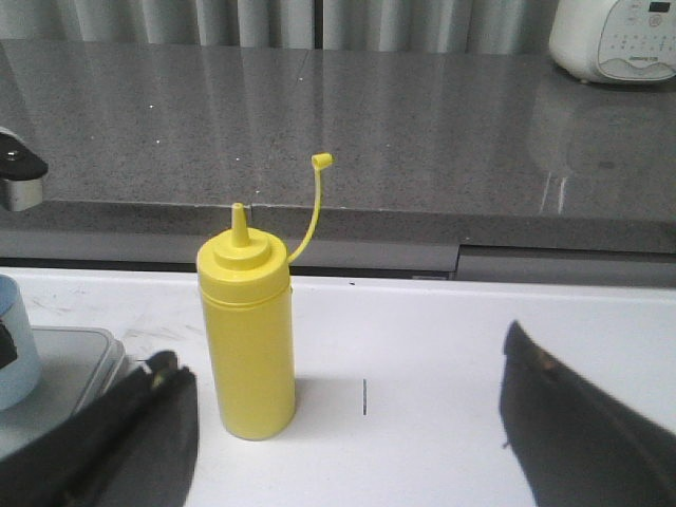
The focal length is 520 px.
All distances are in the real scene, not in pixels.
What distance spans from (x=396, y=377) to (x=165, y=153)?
0.39 m

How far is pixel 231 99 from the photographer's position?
0.79 metres

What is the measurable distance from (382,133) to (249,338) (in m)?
0.42

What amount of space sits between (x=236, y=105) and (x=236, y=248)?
1.607ft

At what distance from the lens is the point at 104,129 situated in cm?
69.4

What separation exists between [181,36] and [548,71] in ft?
2.39

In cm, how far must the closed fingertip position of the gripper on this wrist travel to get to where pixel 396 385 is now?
36.8

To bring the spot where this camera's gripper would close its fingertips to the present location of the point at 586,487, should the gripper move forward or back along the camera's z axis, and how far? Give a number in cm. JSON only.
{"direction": "back", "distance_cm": 3.7}

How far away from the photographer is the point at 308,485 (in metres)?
0.39

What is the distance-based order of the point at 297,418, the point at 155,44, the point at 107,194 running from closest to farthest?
the point at 297,418
the point at 107,194
the point at 155,44

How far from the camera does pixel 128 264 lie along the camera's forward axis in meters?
0.60

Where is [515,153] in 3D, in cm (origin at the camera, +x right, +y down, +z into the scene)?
(22.6, -11.0, 65.3)

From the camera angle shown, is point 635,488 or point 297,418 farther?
point 297,418

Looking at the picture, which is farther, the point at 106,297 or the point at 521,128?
the point at 521,128

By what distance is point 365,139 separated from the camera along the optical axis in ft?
2.24

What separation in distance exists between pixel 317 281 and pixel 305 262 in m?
0.03

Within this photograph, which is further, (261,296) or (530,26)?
(530,26)

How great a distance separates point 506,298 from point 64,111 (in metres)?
0.64

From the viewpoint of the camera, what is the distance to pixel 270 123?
28.36 inches

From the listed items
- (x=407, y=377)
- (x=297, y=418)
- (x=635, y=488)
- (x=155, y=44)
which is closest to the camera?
(x=635, y=488)

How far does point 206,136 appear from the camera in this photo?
680 millimetres

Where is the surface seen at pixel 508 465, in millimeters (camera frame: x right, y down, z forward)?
(134, 173, 405)

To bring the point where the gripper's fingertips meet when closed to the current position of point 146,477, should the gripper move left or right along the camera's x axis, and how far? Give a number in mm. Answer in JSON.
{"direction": "left", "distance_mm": 36}

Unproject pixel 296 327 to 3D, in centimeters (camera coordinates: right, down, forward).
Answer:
(-3.9, 8.7, 52.5)

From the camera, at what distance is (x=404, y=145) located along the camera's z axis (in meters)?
0.67

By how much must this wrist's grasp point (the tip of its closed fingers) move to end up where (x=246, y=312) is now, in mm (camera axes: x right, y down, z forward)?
(-60, 14, 222)

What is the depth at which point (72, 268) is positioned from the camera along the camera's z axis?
600 millimetres
